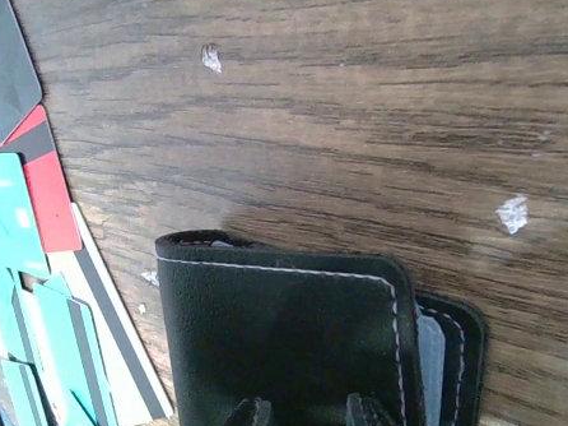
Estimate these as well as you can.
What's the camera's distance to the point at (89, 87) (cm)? 15.9 cm or so.
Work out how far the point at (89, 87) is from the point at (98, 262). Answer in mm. Best guess: 62 mm.
